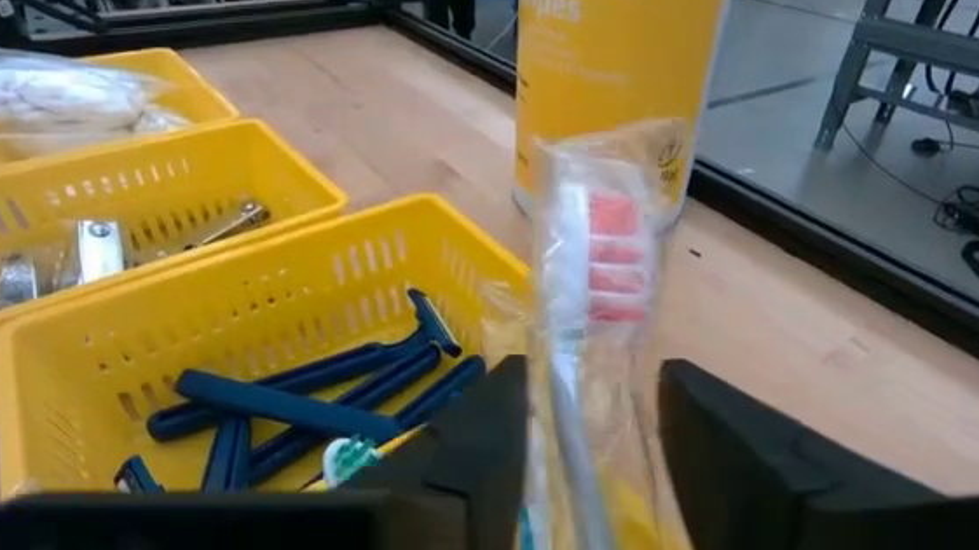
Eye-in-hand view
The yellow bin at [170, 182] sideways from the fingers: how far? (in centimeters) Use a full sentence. Compared with the fingertips, the yellow bin at [170, 182] sits off to the side by 19.4 cm to the left.
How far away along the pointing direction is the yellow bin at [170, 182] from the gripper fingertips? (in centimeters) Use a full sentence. In the pointing direction, the distance still to close between the jaws and the yellow bin at [170, 182] is 18.5 cm.
